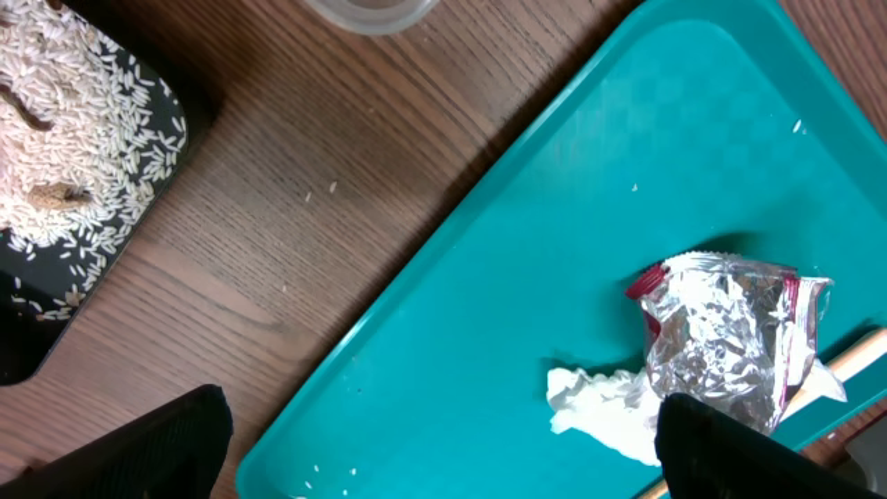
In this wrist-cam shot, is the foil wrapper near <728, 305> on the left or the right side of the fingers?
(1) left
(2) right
2
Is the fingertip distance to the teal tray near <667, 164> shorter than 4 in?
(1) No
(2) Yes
1
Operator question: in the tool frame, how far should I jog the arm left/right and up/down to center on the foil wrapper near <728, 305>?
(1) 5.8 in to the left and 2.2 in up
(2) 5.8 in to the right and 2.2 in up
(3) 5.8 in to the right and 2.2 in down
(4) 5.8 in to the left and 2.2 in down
3
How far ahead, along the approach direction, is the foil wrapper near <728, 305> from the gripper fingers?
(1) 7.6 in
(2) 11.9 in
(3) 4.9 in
3
